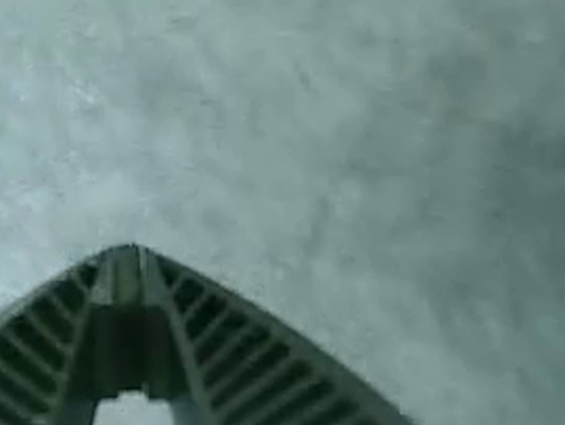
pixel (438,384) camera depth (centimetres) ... 28.4
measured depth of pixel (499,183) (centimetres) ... 28.7
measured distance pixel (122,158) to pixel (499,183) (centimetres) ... 11.3
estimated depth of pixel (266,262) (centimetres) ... 28.7
